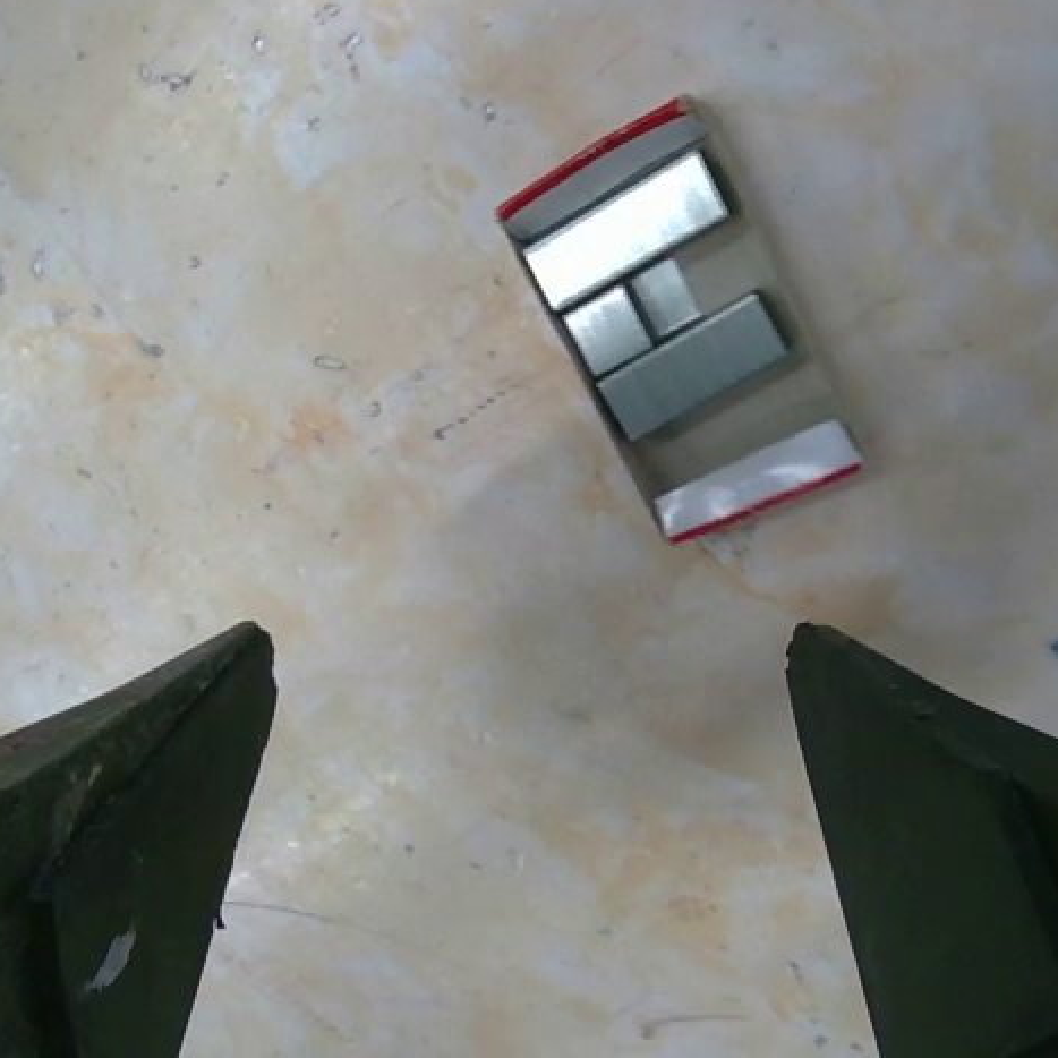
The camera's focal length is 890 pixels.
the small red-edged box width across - 1.5 inches.
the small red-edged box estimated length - 2.8 inches.
